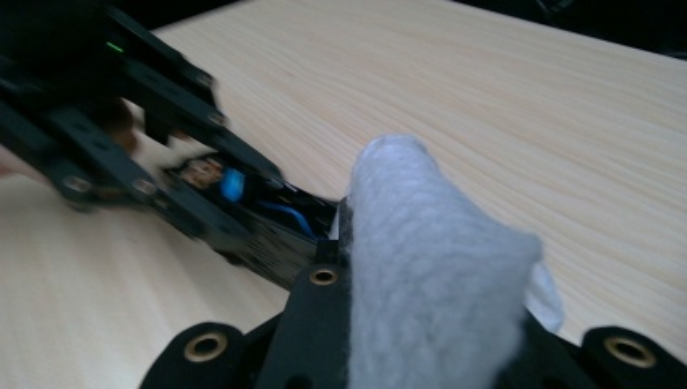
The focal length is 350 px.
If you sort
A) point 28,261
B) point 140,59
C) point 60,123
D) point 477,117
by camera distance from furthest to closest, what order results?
point 477,117 > point 28,261 > point 140,59 > point 60,123

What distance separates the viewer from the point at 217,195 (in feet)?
0.514

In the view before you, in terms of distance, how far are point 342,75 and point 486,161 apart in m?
0.165

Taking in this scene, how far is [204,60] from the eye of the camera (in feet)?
1.250

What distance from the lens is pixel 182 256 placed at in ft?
0.678

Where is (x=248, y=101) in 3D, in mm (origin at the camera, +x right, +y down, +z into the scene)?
(-85, -84, 319)

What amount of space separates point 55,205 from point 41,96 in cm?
14.6

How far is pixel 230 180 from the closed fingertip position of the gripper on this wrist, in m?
0.077

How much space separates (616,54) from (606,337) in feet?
1.263

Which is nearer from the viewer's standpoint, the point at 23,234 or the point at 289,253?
the point at 289,253

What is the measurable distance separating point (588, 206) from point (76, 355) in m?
0.291

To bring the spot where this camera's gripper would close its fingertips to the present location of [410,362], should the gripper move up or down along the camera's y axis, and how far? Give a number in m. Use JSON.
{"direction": "down", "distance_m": 0.019}

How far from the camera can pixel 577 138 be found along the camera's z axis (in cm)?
25.5

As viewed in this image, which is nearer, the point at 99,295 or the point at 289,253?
the point at 289,253

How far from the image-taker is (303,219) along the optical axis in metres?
0.146

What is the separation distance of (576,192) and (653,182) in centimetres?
5.1

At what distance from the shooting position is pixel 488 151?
0.251m

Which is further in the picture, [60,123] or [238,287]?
[238,287]

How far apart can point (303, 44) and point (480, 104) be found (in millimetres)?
208

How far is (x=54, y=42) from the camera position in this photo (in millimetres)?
139

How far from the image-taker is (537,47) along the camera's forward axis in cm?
35.2

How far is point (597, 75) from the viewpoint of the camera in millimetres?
312

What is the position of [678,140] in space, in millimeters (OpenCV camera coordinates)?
(237, -38, 247)

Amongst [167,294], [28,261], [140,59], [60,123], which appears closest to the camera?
[60,123]

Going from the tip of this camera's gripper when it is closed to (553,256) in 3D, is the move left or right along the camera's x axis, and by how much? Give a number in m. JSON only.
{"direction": "right", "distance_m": 0.106}

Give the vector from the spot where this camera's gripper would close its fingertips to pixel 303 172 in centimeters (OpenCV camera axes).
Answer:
(-3.6, -2.2, 13.7)

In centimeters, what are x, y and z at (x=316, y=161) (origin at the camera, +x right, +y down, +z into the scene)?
(-1.9, -2.4, 25.6)
